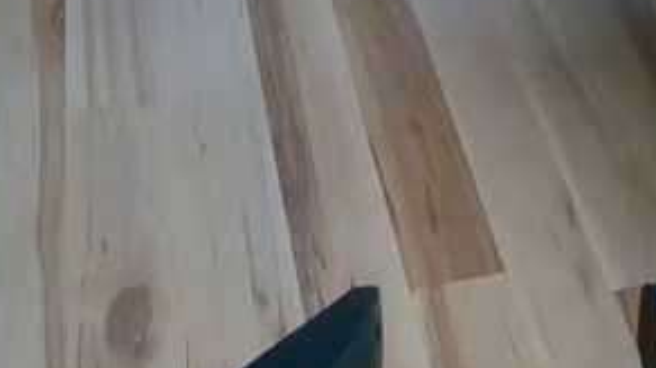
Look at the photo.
Prompt: Please report the distance between the lens and the spot at (630, 167). (Unit: mm)
Response: ~346 millimetres

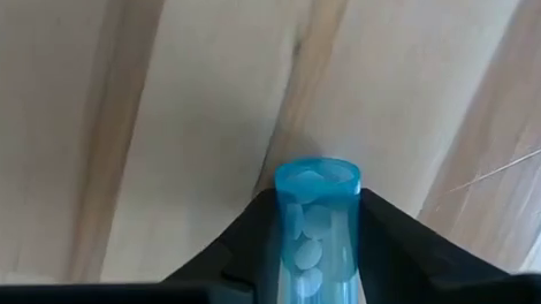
Prompt: Please report the distance between the lens and the spot at (419, 236). (Unit: mm)
Response: ~74 millimetres

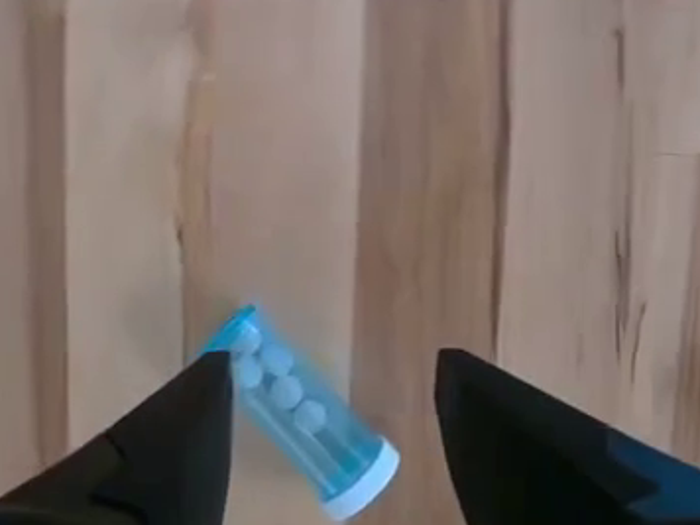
Prompt: Please report the distance between the lens and the spot at (586, 199). (Unit: mm)
Response: ~198 millimetres

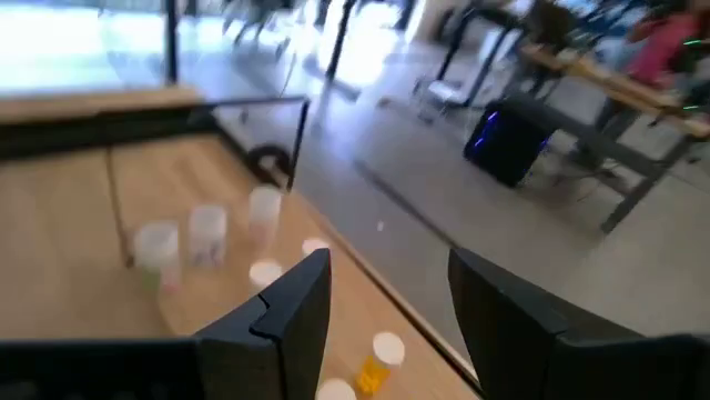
Prompt: Please report the distance between the lens and the spot at (56, 283). (Unit: mm)
Response: ~347 millimetres

